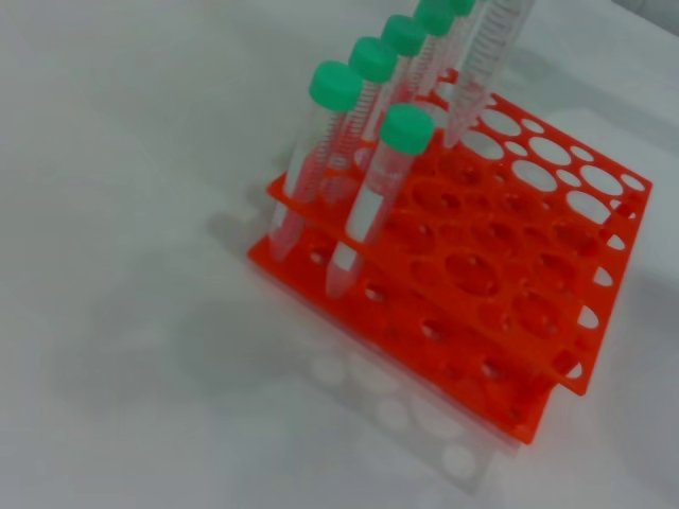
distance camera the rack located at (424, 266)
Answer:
30.1 centimetres
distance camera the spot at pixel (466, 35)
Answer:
40.9 centimetres
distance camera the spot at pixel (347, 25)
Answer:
54.7 centimetres
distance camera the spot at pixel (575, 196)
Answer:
44.1 centimetres
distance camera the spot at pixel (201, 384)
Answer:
28.1 centimetres
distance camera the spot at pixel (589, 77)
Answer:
63.0 centimetres
